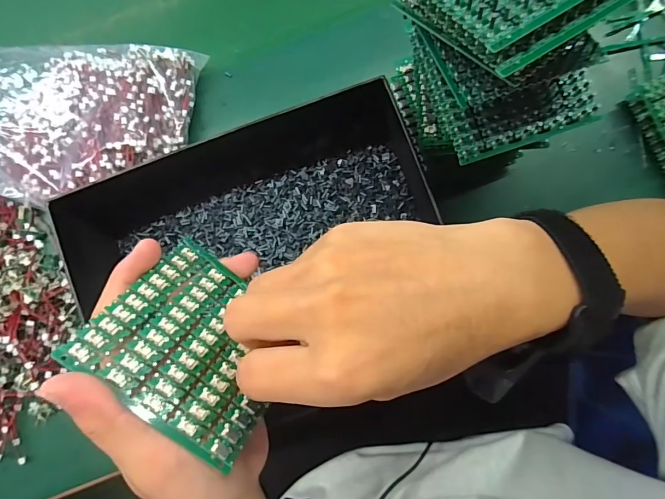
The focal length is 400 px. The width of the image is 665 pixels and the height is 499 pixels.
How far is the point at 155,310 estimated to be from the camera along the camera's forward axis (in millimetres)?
201

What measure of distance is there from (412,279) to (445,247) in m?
0.022

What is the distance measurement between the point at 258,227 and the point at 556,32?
0.211 meters

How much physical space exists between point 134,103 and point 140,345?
0.726 feet

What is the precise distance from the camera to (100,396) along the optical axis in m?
0.167

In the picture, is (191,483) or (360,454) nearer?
(191,483)

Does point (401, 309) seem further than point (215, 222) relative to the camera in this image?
No

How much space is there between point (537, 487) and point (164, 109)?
451 mm

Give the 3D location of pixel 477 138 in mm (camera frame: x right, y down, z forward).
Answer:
(87, -66, 233)

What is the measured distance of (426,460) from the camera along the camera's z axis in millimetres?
430

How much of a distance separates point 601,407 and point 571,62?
0.613 metres

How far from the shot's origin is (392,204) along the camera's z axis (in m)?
0.299

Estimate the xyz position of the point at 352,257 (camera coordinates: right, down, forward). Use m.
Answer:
(0.008, 0.003, 0.156)

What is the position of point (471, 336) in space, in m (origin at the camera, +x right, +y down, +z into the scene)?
(0.054, 0.033, 0.150)

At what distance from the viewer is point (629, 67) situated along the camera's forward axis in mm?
335

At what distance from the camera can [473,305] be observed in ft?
0.491

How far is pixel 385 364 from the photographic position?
0.448ft

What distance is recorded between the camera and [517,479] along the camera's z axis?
37.7 centimetres

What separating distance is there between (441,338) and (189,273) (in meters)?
0.138

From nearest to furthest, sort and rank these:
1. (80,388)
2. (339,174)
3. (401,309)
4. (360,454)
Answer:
1. (401,309)
2. (80,388)
3. (339,174)
4. (360,454)

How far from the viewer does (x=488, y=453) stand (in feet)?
1.332

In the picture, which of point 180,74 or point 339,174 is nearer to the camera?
point 339,174

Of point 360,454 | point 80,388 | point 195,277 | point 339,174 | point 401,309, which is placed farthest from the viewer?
point 360,454
